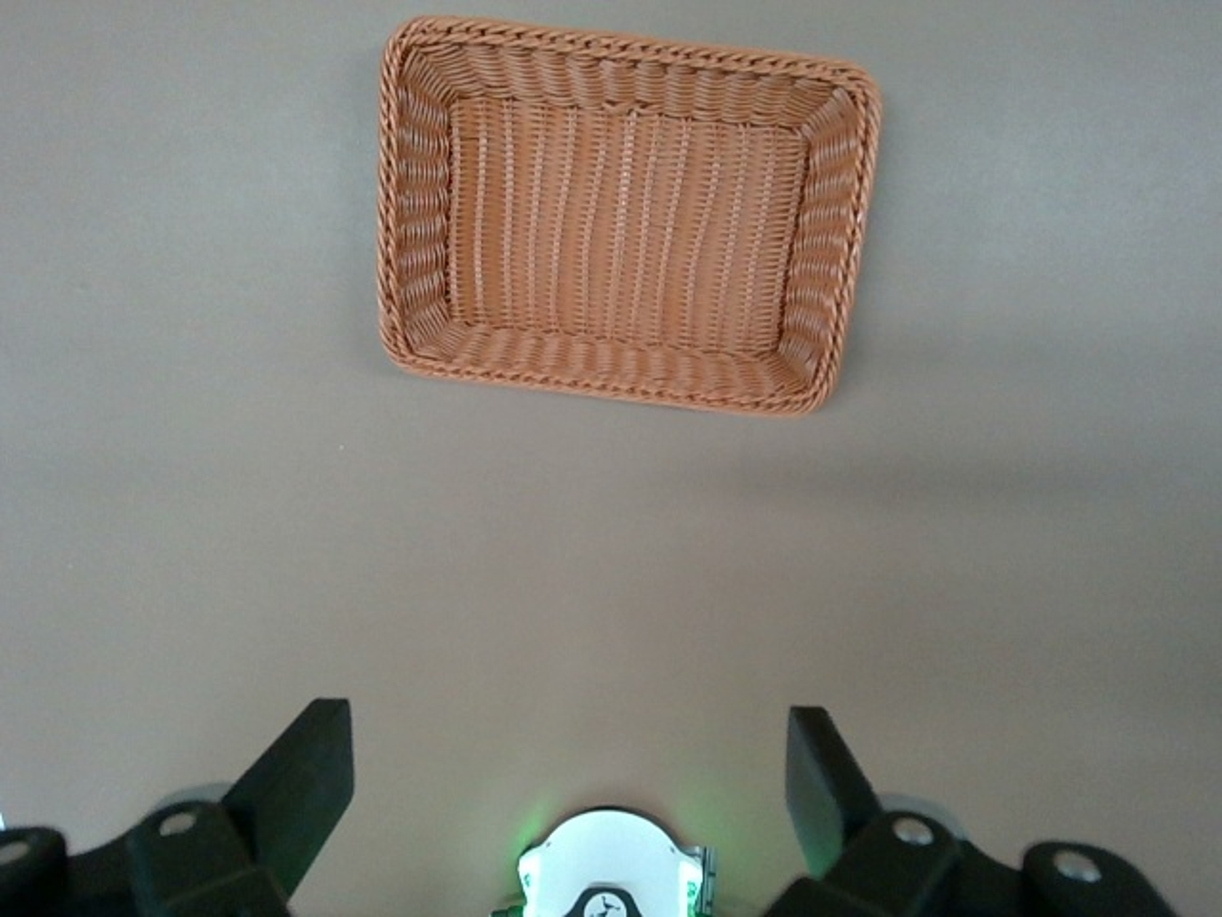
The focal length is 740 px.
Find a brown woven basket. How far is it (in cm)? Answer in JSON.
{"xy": [621, 214], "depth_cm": 58.1}
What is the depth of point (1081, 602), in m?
0.655
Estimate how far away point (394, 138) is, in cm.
52.1
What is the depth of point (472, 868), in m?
0.769
